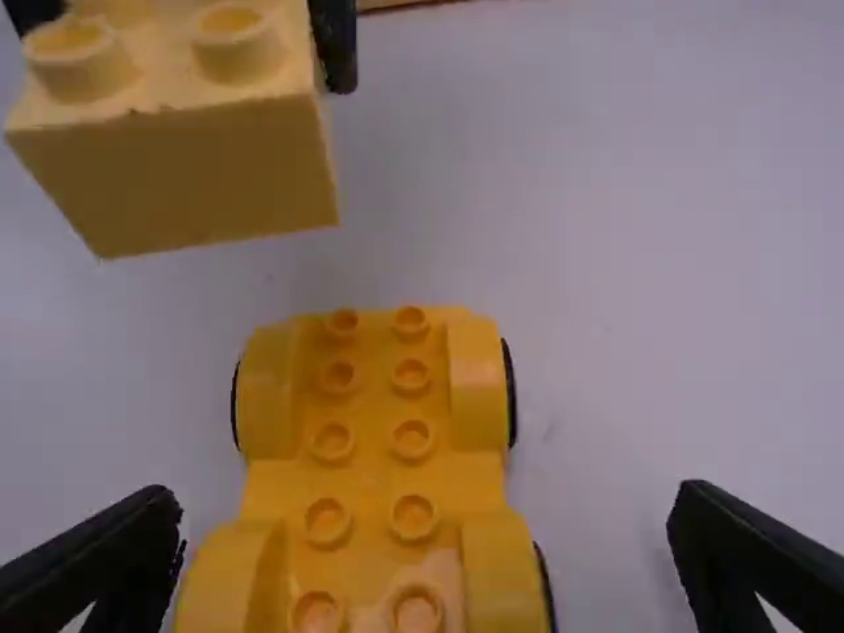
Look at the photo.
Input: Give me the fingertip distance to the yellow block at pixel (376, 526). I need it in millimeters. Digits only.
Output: 10
